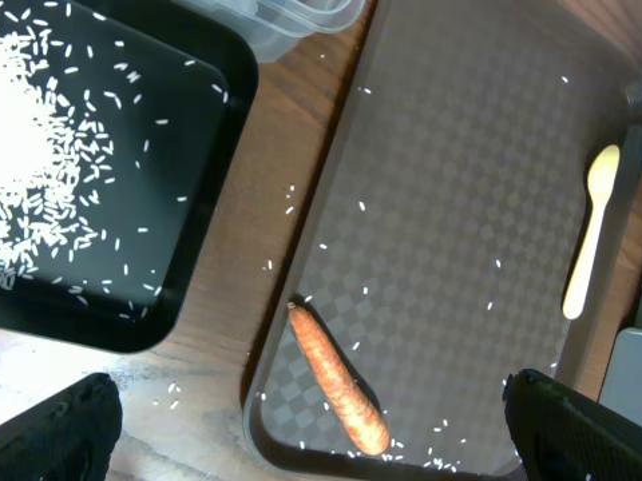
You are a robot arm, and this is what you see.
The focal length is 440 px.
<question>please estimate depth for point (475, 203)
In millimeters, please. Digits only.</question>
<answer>355</answer>
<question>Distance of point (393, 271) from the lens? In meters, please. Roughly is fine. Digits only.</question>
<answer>0.33</answer>
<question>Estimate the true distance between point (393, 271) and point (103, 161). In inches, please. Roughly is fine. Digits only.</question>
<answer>8</answer>
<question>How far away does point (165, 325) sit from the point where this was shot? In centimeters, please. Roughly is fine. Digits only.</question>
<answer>25</answer>
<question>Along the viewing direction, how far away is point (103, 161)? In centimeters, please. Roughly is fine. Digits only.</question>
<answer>25</answer>
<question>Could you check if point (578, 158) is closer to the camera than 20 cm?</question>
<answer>nope</answer>
